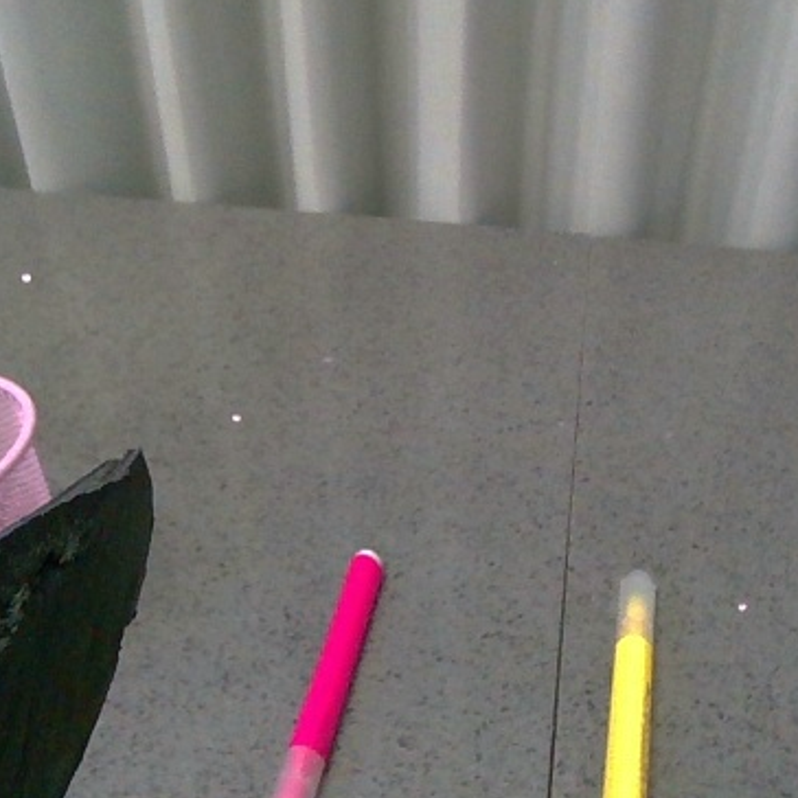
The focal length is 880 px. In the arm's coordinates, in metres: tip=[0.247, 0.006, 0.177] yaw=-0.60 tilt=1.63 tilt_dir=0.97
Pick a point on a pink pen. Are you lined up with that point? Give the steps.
Pink pen: pixel (329, 658)
Spot straight below the gripper: below the picture
Error right in the picture ≈ -0.057 m
Error up in the picture ≈ 0.170 m
Picture right, in the arm's axes = (cos(yaw), sin(yaw)) = (cos(-0.60), sin(-0.60)) = (0.825, -0.565)
Picture up, in the arm's axes = (-sin(yaw), cos(yaw)) = (0.565, 0.825)
Move = error right × picture right + error up × picture up = -0.057 × (0.825, -0.565) + 0.170 × (0.565, 0.825) = (0.049, 0.172) m
New position = tip + move = (0.247, 0.006) + (0.049, 0.172) = (0.296, 0.178) m
Distance to move = √(0.049² + 0.172²) = 0.179 m
Lined up (within 0.02 m)? 0.179 ≥ 0.02, so no
